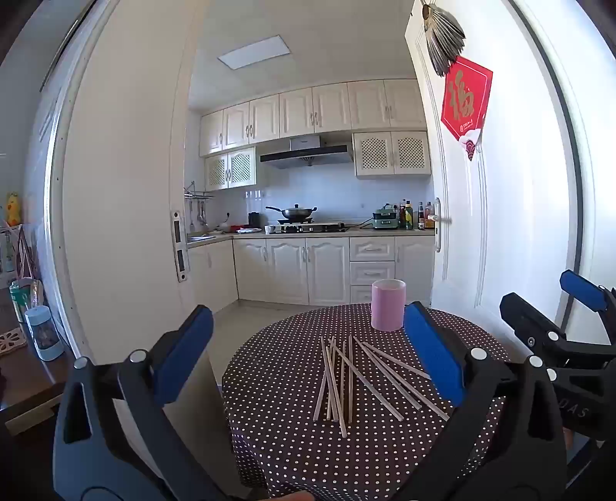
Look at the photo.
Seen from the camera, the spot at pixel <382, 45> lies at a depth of 1379 millimeters.
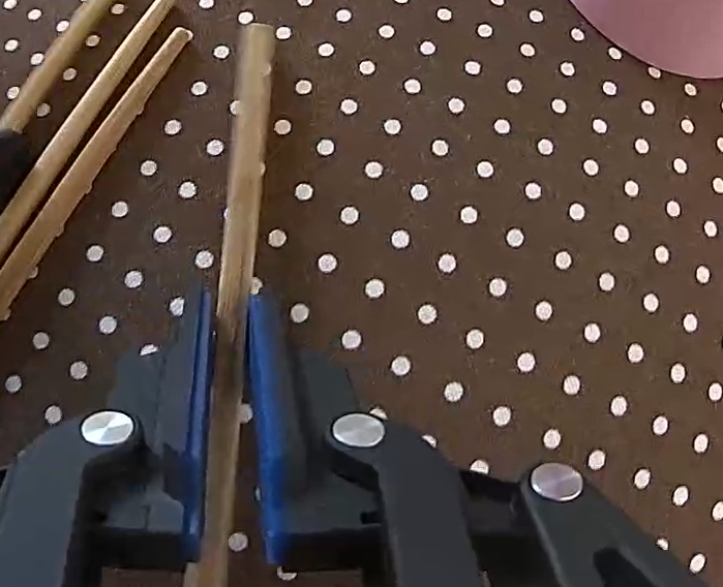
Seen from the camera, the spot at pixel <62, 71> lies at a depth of 141 millimeters.
